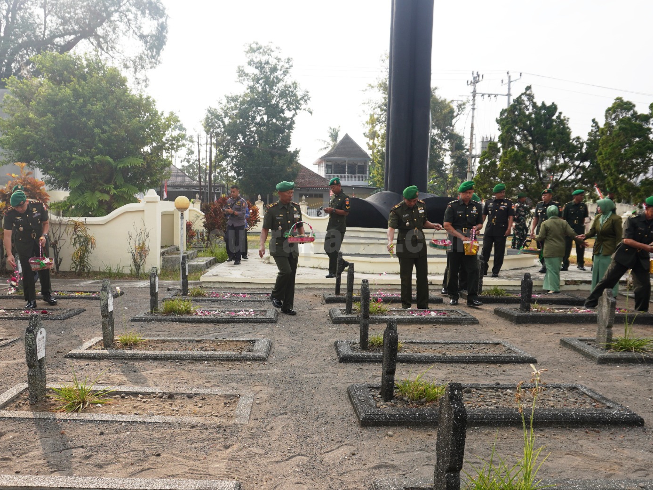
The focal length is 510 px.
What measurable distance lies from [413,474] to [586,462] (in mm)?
1251

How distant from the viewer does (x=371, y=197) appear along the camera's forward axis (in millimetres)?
16976

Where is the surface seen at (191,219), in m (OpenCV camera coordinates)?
(-5.09, -0.96, 19.47)

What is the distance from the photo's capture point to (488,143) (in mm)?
20005

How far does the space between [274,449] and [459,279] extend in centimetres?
687

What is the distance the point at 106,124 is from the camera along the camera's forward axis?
15274 mm

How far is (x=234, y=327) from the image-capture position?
7493 millimetres

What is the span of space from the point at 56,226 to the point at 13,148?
3.54m

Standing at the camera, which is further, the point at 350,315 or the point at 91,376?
the point at 350,315

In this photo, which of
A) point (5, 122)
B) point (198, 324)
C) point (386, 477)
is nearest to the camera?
point (386, 477)

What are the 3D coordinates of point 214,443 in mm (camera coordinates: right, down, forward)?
(-811, 1438, 3726)

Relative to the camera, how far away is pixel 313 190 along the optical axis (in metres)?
46.9

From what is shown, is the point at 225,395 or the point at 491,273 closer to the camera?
the point at 225,395

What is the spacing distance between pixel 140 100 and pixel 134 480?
14903 mm

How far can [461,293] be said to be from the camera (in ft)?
32.4

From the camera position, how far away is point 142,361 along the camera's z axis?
5.80m

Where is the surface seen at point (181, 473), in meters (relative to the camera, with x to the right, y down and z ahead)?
(-0.92, 1.46, 3.30)

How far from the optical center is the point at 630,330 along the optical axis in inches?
269

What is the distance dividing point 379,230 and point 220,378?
10.3 m

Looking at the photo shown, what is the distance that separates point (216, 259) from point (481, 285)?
27.1 feet

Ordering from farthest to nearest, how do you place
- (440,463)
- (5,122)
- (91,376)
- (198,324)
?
1. (5,122)
2. (198,324)
3. (91,376)
4. (440,463)

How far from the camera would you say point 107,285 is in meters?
6.18

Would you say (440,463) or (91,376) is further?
(91,376)
